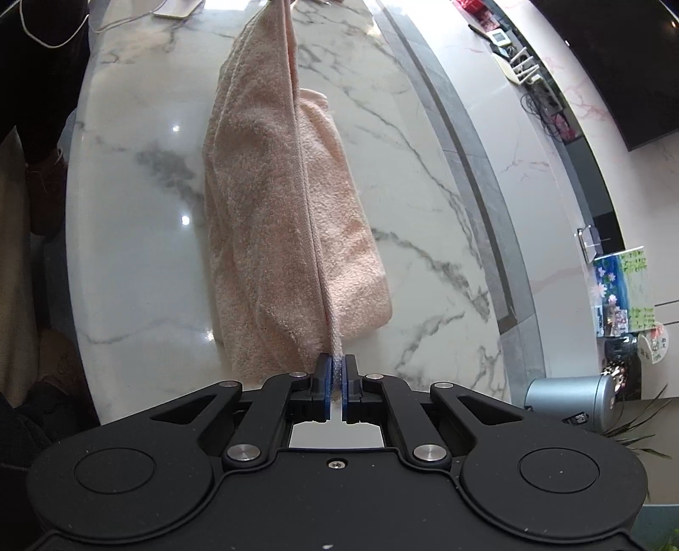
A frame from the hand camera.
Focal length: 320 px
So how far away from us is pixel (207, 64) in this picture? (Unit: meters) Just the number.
0.314
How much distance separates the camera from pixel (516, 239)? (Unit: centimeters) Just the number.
129.2
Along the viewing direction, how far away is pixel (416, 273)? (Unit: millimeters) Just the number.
417
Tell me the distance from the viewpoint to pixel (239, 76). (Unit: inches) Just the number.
6.6
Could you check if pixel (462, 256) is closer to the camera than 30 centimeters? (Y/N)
N.
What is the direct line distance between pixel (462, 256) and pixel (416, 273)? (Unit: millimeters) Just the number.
110
